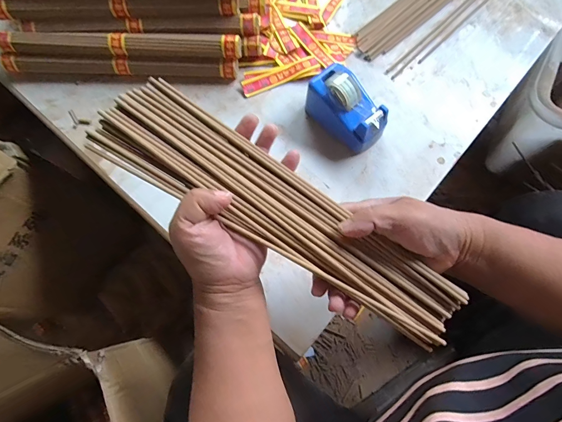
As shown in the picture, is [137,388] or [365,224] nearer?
[365,224]

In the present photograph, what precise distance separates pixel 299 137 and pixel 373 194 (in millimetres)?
119

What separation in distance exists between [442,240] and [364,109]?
18.7 cm

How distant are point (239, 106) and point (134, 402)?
37.7 centimetres

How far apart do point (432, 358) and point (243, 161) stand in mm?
668

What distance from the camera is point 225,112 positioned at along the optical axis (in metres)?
0.428

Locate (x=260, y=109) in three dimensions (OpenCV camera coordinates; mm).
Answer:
(-27, -135, 429)

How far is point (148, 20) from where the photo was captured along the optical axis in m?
0.428

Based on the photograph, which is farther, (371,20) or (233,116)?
(371,20)

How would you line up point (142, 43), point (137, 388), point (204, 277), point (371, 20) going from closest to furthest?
point (204, 277) → point (137, 388) → point (142, 43) → point (371, 20)

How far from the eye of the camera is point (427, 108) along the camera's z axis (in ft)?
1.385

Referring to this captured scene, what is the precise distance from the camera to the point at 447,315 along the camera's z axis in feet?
0.865

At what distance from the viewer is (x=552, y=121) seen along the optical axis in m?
0.561

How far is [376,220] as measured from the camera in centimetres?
24.5

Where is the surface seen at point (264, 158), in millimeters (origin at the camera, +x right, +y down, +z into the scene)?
(-14, -45, 274)

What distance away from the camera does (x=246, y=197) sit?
25.8 centimetres

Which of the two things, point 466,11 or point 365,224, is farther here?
point 466,11

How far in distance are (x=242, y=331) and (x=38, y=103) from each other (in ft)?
1.411

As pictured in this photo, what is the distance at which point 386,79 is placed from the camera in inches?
17.24

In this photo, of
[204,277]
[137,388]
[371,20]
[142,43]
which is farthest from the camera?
[371,20]

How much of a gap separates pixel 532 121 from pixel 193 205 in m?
0.675

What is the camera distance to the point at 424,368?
695 millimetres

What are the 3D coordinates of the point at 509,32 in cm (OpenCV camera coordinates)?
(32.5, -25.4, 45.8)
